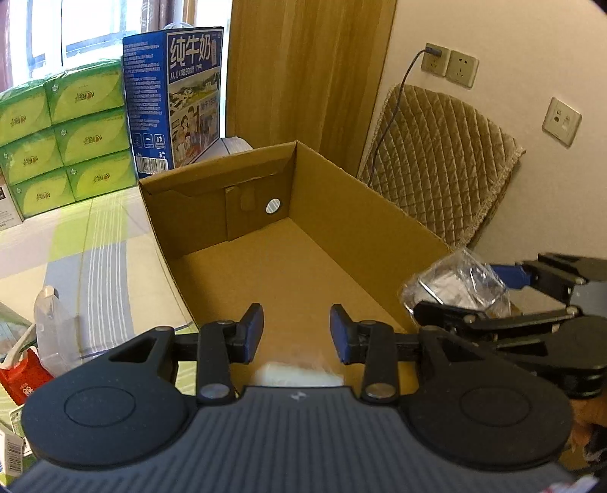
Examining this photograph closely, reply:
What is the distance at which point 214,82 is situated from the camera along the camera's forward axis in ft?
1.734

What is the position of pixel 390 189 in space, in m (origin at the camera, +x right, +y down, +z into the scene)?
(0.277, -0.156, 0.805)

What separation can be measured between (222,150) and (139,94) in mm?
252

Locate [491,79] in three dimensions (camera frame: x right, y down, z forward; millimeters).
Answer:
(476, -398, 489)

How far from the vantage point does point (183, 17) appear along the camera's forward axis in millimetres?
657

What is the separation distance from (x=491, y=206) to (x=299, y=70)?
1.925 ft

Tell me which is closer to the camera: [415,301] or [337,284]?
[415,301]

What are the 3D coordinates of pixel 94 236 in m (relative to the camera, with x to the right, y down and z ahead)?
(-0.322, -0.007, 0.364)

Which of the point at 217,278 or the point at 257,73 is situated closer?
the point at 217,278

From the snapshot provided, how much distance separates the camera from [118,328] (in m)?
0.271

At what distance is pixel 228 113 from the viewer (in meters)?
0.614

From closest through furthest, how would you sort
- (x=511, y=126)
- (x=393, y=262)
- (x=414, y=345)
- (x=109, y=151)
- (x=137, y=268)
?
1. (x=414, y=345)
2. (x=393, y=262)
3. (x=137, y=268)
4. (x=109, y=151)
5. (x=511, y=126)

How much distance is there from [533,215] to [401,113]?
0.453 metres

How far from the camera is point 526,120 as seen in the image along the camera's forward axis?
1.487ft

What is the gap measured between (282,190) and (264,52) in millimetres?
398

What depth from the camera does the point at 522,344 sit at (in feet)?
0.321

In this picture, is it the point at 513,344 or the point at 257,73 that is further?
the point at 257,73

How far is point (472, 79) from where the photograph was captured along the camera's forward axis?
534 millimetres

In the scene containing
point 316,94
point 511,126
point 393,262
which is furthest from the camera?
point 316,94

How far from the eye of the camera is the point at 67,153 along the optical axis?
34.8 cm

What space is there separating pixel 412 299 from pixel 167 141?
0.445 metres

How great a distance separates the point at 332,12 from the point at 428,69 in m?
0.309

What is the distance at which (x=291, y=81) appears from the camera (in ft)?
2.108
